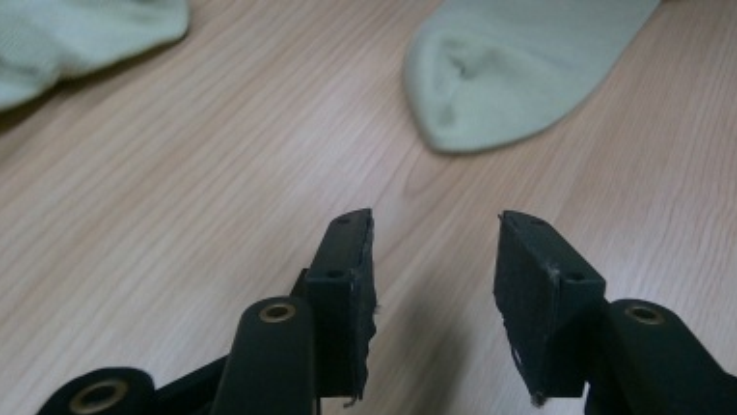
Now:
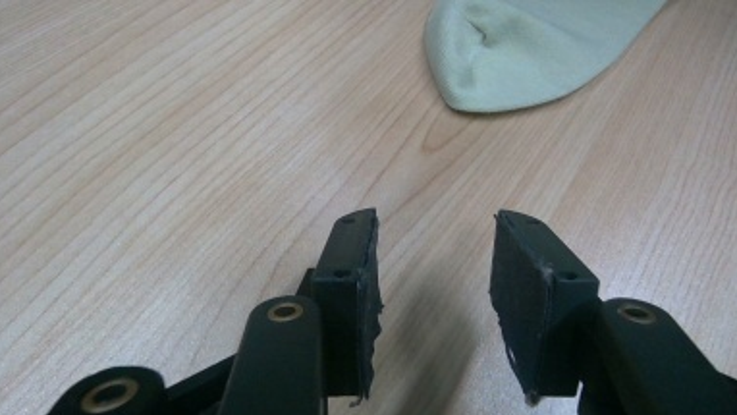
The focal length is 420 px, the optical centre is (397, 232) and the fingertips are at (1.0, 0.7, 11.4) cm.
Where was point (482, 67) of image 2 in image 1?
[462, 103]
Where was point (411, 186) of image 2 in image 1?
[396, 232]
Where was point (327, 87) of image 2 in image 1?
[305, 134]
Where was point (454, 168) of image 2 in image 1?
[438, 211]
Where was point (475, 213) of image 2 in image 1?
[461, 257]
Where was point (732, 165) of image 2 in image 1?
[720, 189]
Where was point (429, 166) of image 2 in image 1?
[412, 211]
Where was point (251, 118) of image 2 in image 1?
[232, 170]
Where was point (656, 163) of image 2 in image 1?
[643, 192]
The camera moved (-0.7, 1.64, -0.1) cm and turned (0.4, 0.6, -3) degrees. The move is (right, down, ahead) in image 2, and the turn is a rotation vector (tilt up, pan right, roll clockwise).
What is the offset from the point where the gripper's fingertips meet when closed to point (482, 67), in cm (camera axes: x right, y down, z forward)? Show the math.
Same point in image 1: (462, 103)
Lens distortion: small
With the camera's turn undone = (462, 103) rotated by (-0.4, -0.6, 3) degrees = (464, 110)
Parallax in y = 110 - 67 = 43 px
Pixels from centre = 110 - 232 = -122 px
Depth = (focal length × move down - pixels from centre × move ahead) / parallax = (420 × 1.64 - (-122) × (-0.1)) / 43 = (688.8 - 12.2) / 43 = 676.6 / 43 = 15.7 cm
Right of the camera = (x - centre x) × depth / focal length = (482 - 397) × 15.7 / 420 = 3.2 cm
Down from the camera = (y - centre y) × depth / focal length = (67 - 232) × 15.7 / 420 = -6.2 cm
From the fingertips = (right, down, depth) - fingertips = (3.2, -6.2, 15.7) - (1.0, 0.7, 11.4) = (2.2, -6.9, 4.3) cm
If I closed now, would that point be between the fingertips? no
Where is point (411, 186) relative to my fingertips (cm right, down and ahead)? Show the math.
Same point in image 1: (396, 232)
Lens distortion: small
With the camera's turn undone = (396, 232) rotated by (-0.4, -0.6, 3) degrees = (392, 235)
Parallax in y = 235 - 186 = 49 px
Pixels from centre = 235 - 232 = 3 px
Depth = (focal length × move down - pixels from centre × move ahead) / parallax = (420 × 1.64 - 3 × (-0.1)) / 49 = (688.8 - (-0.3)) / 49 = 689.1 / 49 = 14.1 cm
Right of the camera = (x - centre x) × depth / focal length = (411 - 397) × 14.1 / 420 = 0.5 cm
Down from the camera = (y - centre y) × depth / focal length = (186 - 232) × 14.1 / 420 = -1.5 cm
From the fingertips = (right, down, depth) - fingertips = (0.5, -1.5, 14.1) - (1.0, 0.7, 11.4) = (-0.5, -2.2, 2.7) cm
If I closed now, would that point be between the fingertips? no
